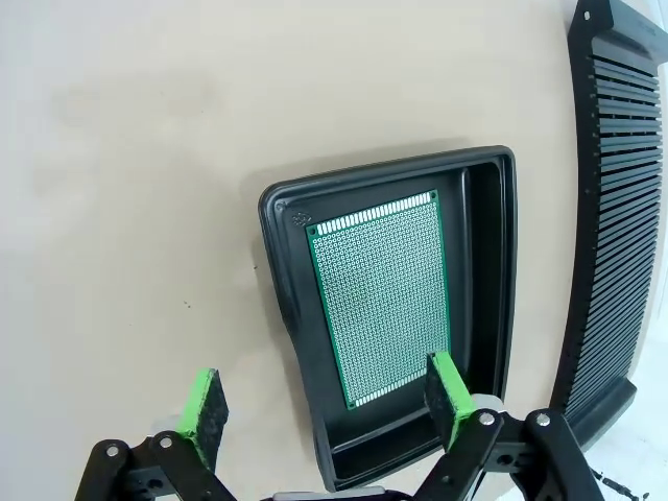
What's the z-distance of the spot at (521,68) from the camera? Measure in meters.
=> Relative to the camera, the spot at (521,68) sits at a depth of 0.212 meters.
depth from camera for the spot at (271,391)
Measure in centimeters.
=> The spot at (271,391) is at a depth of 19.6 centimeters.
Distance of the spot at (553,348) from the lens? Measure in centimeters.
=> The camera sees the spot at (553,348) at a depth of 30.5 centimeters.
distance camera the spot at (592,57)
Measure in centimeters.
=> Relative to the camera, the spot at (592,57) sits at a depth of 21.4 centimeters.
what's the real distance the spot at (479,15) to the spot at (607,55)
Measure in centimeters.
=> Measured in 3D, the distance from the spot at (479,15) to the spot at (607,55) is 13.7 centimeters.
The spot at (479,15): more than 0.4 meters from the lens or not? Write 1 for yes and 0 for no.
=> 0
